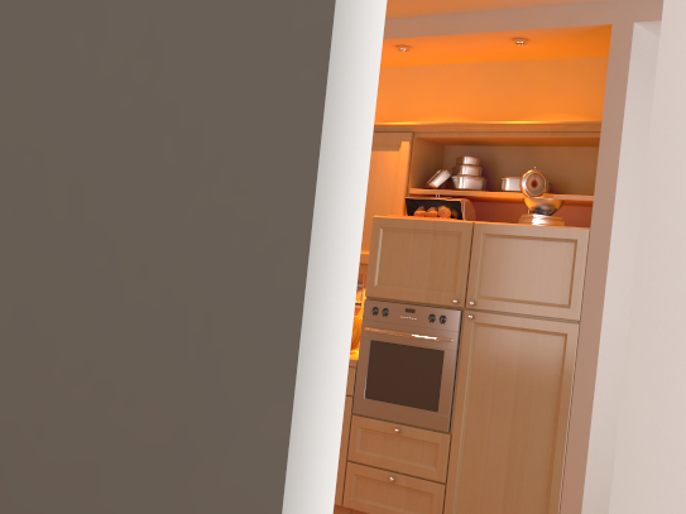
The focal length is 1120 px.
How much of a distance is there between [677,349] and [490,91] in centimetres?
382

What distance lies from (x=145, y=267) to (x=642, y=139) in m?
3.96

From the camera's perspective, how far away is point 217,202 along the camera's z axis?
4.71ft

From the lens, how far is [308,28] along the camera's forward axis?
4.47 feet

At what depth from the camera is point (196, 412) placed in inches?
56.3

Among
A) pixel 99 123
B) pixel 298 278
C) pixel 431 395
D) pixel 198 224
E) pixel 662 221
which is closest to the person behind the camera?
pixel 298 278

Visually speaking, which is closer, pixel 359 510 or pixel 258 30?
pixel 258 30

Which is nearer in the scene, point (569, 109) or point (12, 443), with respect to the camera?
point (12, 443)

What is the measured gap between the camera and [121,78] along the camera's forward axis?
5.15 feet

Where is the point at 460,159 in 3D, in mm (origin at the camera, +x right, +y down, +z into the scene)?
(615, -510, 5923)

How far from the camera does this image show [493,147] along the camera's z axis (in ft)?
19.7

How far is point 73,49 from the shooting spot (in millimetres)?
1643

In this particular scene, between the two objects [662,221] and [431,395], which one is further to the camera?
[431,395]

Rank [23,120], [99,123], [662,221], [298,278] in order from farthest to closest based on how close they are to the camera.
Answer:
[662,221] > [23,120] > [99,123] > [298,278]

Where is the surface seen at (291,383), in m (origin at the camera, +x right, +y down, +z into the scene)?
(-0.06, 0.15, 1.34)

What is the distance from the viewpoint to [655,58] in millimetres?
5132

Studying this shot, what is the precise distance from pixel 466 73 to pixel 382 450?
6.88ft

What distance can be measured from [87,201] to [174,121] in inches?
7.9

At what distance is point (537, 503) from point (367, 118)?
394 centimetres

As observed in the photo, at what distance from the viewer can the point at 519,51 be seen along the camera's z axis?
5725 mm

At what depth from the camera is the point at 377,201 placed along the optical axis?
19.9ft

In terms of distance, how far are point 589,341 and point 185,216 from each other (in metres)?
3.72

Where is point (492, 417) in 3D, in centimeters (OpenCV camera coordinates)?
(69, 74, 521)
